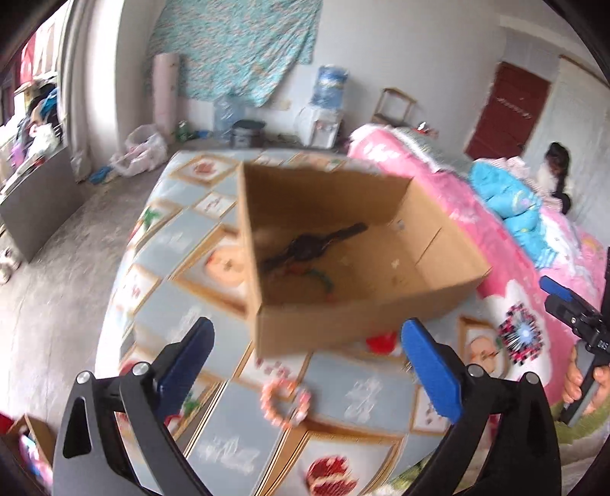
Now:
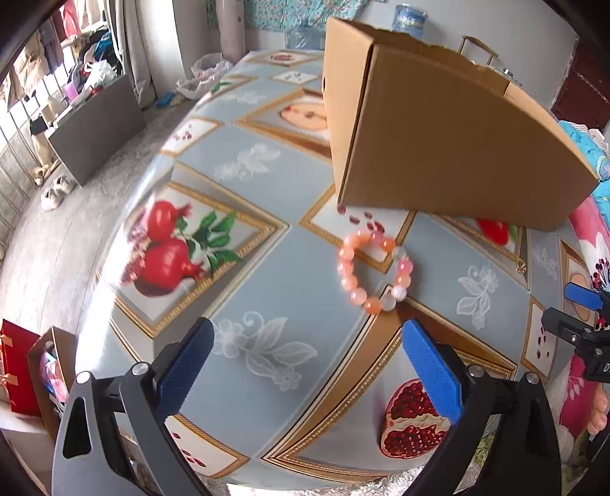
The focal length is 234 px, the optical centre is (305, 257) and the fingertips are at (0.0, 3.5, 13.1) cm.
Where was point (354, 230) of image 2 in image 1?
[269, 379]
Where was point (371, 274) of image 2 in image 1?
[283, 405]
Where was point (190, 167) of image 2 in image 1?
[146, 330]
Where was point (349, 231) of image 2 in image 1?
[265, 380]
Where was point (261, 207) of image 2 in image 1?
[207, 367]
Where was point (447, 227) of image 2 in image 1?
[337, 358]
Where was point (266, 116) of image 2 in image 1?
[194, 270]
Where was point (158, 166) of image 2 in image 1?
[120, 324]
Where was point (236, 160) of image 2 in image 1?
[180, 324]
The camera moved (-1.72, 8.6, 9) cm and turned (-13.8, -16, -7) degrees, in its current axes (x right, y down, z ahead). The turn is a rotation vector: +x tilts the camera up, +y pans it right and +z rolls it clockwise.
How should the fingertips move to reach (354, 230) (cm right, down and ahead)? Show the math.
Same point in image 1: (269, 379)
Lens distortion: too large to triangulate
Depth: about 15.7 cm
Right of the camera = (x - centre x) * depth / focal length = (354 - 305) * 15.7 / 234 = 3.3 cm
Down from the camera = (y - centre y) * depth / focal length = (230 - 257) * 15.7 / 234 = -1.8 cm
From the fingertips = (right, down, depth) - fingertips = (3.3, -1.8, 15.7) - (0.0, 3.5, 13.1) = (3.3, -5.3, 2.6) cm
Would the fingertips close on that exact spot? no
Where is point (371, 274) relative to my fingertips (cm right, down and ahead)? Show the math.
Same point in image 1: (283, 405)
Lens distortion: too large to triangulate
Depth: about 14.2 cm
Right of the camera = (x - centre x) * depth / focal length = (371 - 305) * 14.2 / 234 = 4.0 cm
Down from the camera = (y - centre y) * depth / focal length = (274 - 257) * 14.2 / 234 = 1.0 cm
From the fingertips = (right, down, depth) - fingertips = (4.0, 1.0, 14.2) - (0.0, 3.5, 13.1) = (4.0, -2.5, 1.1) cm
Would the fingertips close on that exact spot? no
